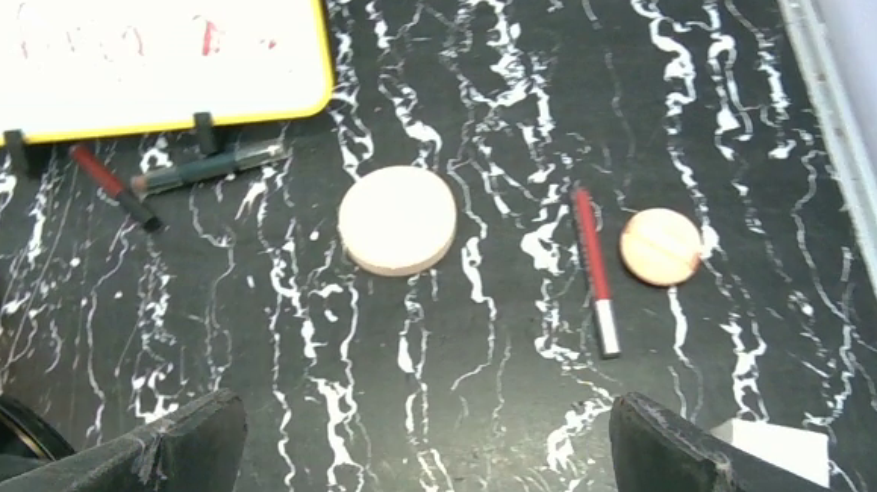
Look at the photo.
Sliding the whiteboard located at (52, 49) over to the pale disc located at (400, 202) would move it in the image in this vertical direction: down.
If the robot picked up the whiteboard located at (52, 49), it would carry it to the pale disc by moving it to the right in the frame.
